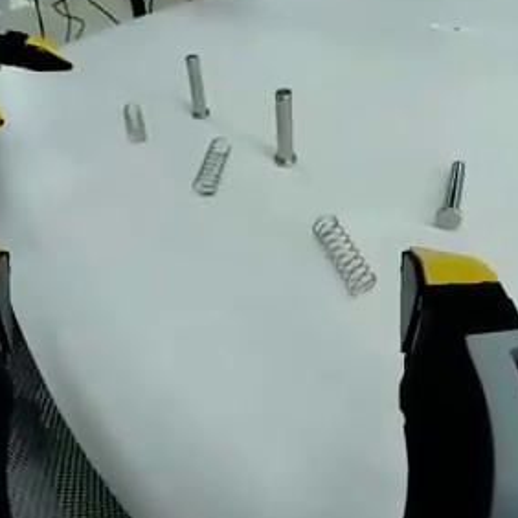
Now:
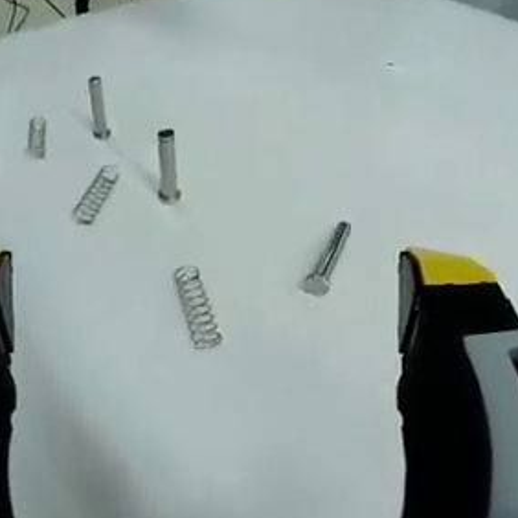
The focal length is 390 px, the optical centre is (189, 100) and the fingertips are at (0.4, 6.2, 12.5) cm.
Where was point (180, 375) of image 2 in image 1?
[333, 323]
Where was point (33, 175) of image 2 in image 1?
[140, 158]
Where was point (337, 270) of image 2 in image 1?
[462, 203]
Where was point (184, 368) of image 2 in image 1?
[336, 315]
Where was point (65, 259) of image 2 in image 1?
[190, 230]
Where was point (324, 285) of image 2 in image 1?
[457, 216]
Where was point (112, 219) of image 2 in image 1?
[234, 187]
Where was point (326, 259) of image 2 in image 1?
[450, 194]
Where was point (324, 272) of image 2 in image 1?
[452, 205]
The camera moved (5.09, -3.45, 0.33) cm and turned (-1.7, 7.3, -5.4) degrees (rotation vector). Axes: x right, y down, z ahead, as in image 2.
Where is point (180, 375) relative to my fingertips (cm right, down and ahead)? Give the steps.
Match in image 1: (333, 323)
Lens distortion: too large to triangulate
Depth ≈ 17.1 cm
Right of the camera ≈ -0.4 cm
Down from the camera ≈ 14.8 cm
Offset = (right, down, depth) - fingertips = (-0.4, 14.8, 17.1) - (0.4, 6.2, 12.5) = (-0.8, 8.6, 4.6) cm
Would the fingertips close on that exact spot? no
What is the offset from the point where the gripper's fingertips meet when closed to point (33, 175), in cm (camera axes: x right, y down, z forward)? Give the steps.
Match in image 1: (140, 158)
Lens distortion: too large to triangulate
Depth ≈ 33.0 cm
Right of the camera ≈ -14.1 cm
Down from the camera ≈ 6.8 cm
Offset = (right, down, depth) - fingertips = (-14.1, 6.8, 33.0) - (0.4, 6.2, 12.5) = (-14.5, 0.6, 20.5) cm
Would the fingertips close on that exact spot? no
